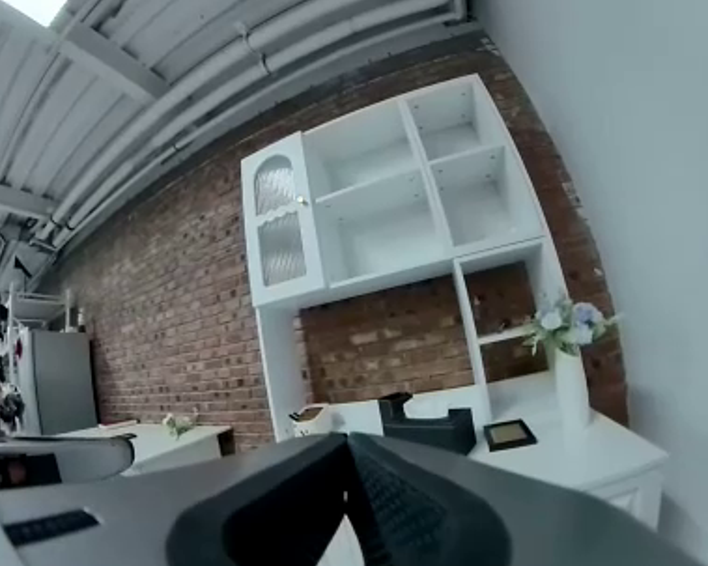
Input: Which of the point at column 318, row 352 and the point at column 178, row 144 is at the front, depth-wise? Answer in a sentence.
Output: The closer one is the point at column 318, row 352.
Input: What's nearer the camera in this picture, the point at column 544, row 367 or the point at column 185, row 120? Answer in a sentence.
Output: It's the point at column 544, row 367.
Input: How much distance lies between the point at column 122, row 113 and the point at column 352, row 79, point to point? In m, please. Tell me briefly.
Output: About 1.61m apart.
